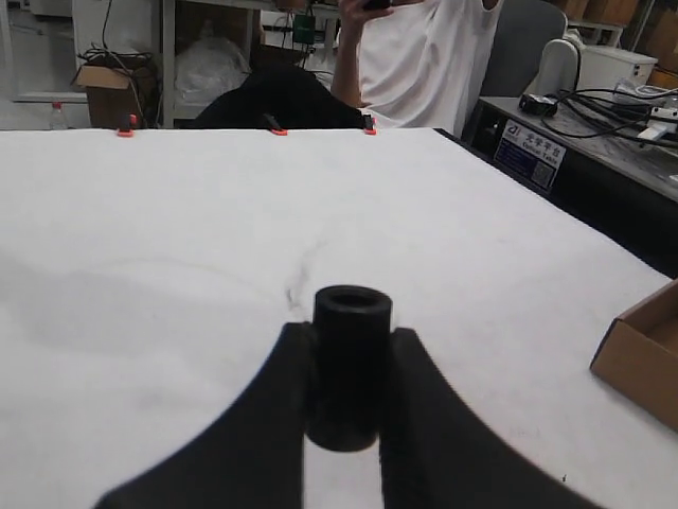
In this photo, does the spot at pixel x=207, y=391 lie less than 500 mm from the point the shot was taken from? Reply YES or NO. YES
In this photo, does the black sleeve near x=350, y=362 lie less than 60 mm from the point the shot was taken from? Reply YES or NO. NO
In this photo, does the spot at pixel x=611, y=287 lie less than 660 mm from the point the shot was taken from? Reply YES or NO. YES
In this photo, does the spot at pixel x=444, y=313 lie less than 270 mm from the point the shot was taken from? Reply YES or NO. NO
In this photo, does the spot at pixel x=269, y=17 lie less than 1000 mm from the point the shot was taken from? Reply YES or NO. NO
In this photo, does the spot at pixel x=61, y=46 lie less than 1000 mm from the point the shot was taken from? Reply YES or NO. NO
